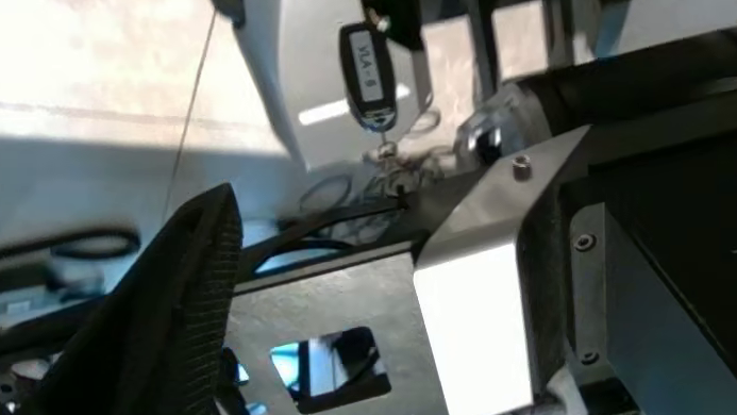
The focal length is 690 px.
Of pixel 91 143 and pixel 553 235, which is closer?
pixel 553 235

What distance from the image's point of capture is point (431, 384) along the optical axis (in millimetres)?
379

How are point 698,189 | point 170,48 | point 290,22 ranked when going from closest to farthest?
1. point 698,189
2. point 290,22
3. point 170,48

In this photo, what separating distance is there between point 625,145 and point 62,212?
114.8cm

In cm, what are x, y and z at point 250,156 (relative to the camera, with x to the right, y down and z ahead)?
(-20.4, -8.7, 123.9)

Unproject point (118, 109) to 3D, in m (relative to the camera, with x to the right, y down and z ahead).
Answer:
(-0.370, -0.145, 1.083)

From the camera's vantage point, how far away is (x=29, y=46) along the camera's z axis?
95.6 centimetres

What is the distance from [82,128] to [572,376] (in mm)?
914

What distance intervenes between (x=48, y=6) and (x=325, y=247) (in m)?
0.73

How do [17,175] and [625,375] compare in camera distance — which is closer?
[625,375]

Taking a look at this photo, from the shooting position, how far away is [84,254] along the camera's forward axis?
1.37 meters

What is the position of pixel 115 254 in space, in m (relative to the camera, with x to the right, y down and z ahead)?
(-0.485, 0.093, 1.385)

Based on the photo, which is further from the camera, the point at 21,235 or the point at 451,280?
the point at 21,235

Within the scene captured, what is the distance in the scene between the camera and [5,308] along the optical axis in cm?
140.8

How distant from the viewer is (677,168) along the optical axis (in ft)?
1.06

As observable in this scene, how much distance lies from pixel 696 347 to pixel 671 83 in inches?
7.91

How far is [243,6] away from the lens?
67.3 centimetres

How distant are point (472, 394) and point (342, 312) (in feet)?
0.32

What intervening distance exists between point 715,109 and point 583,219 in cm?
10.1

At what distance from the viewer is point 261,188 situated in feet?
4.36

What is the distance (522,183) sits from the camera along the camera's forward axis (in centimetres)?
34.3

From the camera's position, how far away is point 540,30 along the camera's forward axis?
75.8 cm

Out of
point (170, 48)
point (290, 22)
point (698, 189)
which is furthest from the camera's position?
point (170, 48)
